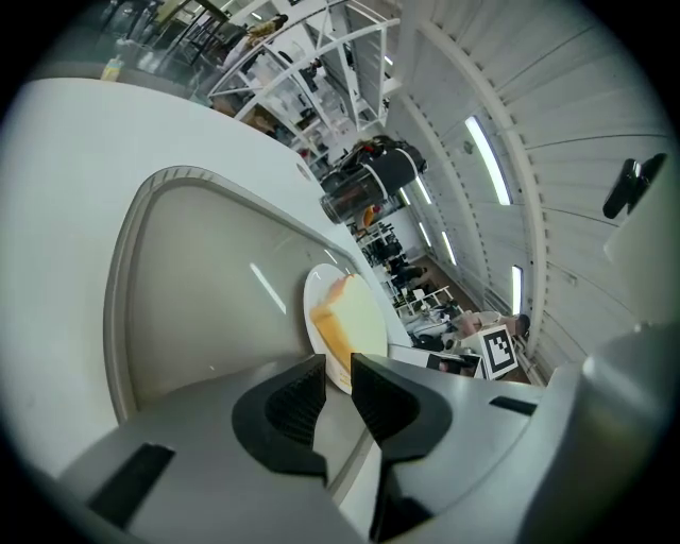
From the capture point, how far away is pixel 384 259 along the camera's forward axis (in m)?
4.39

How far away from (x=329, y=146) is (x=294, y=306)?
338.8 cm

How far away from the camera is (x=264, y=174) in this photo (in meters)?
0.18

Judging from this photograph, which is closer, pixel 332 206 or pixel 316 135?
pixel 332 206

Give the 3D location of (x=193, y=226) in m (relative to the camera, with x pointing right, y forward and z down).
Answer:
(-0.090, 0.077, -0.029)

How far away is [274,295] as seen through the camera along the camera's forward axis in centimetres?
11.6

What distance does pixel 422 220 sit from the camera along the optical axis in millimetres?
3953

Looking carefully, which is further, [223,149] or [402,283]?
[402,283]

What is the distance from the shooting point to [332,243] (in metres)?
0.27

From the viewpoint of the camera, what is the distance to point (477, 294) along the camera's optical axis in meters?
3.63

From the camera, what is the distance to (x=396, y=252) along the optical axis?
4249 mm

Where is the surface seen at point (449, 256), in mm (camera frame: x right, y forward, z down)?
(3155, 4057, -506)

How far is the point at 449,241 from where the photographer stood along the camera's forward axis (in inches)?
156.02

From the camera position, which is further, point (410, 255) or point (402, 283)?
point (410, 255)

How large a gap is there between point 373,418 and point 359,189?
37.0 cm

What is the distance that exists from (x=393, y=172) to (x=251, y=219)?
12.14 inches

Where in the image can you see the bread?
[350, 320]
